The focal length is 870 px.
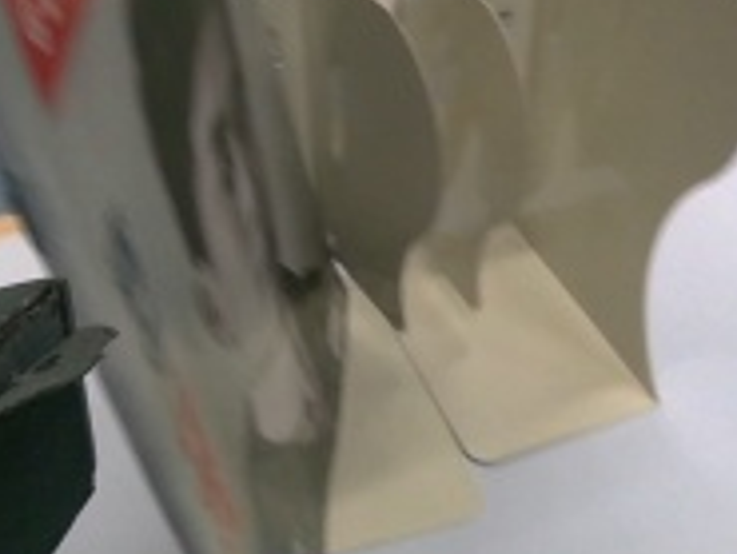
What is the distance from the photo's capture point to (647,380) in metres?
0.355

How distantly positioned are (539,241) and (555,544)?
16.2cm

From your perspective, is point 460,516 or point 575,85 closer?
point 460,516

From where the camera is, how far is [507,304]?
39.8 cm

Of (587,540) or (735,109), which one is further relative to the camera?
(587,540)

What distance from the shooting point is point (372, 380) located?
14.37 inches

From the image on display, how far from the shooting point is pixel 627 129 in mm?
327

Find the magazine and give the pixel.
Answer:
(197, 304)

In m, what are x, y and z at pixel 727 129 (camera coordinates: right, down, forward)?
(0.117, -0.048, 0.276)

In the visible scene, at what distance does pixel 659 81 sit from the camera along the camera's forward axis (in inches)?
11.96

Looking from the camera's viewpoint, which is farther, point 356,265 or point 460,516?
point 356,265

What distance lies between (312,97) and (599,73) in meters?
0.112

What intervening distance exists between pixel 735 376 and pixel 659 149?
114 mm

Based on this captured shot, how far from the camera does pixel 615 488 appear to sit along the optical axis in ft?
1.052

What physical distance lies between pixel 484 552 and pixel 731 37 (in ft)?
0.629

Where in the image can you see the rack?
(551, 149)

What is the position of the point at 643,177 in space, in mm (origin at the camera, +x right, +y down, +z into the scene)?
(105, -38, 325)

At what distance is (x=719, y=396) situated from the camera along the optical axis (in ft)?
1.157

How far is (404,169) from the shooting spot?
0.292m
